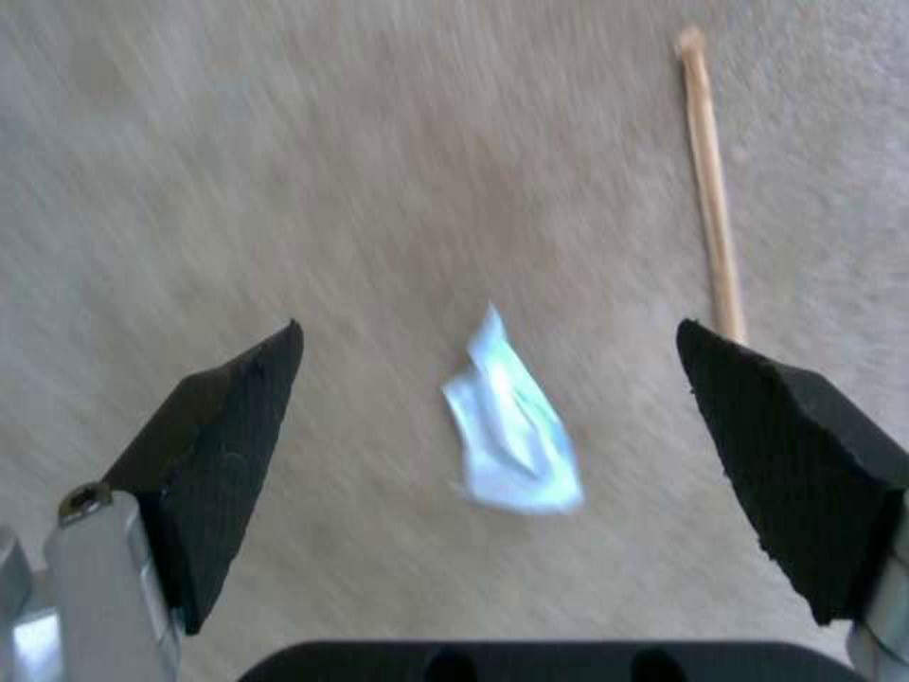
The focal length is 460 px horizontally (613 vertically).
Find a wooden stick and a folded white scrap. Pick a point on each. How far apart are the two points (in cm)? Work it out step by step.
Wooden stick: pixel (713, 189), depth: about 33.3 cm
Folded white scrap: pixel (512, 441), depth: about 31.6 cm
Offset across the image: about 20.0 cm
Depth offset = 33.3 - 31.6 = 1.7 cm
Total distance = sqrt(offset across the image^2 + depth offset^2) = sqrt(20.0^2 + 1.7^2) = 20.1 cm
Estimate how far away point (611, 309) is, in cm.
32.5
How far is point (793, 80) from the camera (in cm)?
34.3
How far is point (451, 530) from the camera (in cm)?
31.1
